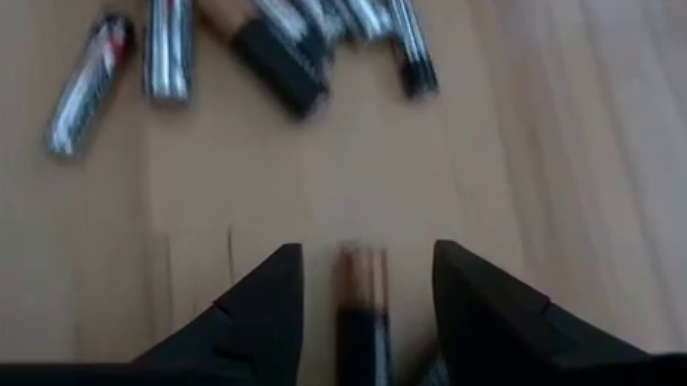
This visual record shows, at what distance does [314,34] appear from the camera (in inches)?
5.90

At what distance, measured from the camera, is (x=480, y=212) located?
0.516ft

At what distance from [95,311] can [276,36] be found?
91 mm

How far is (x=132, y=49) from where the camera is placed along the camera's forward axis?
13.7 cm

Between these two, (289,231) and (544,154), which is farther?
(544,154)

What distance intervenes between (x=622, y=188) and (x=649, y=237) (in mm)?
19

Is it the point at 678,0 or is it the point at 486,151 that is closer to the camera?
the point at 486,151

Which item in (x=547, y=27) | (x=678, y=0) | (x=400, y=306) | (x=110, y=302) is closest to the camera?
(x=110, y=302)

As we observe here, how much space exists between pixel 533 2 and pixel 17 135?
18.2 centimetres

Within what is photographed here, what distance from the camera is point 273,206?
5.46 inches

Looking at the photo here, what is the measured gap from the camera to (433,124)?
0.528ft

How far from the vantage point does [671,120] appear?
0.627ft

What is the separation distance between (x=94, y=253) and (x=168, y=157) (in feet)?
0.106

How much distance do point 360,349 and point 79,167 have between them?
90mm

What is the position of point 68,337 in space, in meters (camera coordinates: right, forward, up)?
(-0.068, 0.116, -0.036)

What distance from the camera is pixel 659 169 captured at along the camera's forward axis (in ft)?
0.600

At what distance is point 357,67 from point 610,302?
0.112 m

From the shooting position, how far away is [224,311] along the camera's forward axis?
0.237 ft

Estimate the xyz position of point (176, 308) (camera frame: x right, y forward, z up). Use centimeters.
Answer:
(-4.4, 12.5, -3.0)

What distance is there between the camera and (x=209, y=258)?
0.130 m

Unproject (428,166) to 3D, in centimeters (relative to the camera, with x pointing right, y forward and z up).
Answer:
(2.7, 15.6, 0.9)

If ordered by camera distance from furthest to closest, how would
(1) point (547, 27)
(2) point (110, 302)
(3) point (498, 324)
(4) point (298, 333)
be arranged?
(1) point (547, 27) → (2) point (110, 302) → (4) point (298, 333) → (3) point (498, 324)

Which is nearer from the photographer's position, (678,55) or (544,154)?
(544,154)
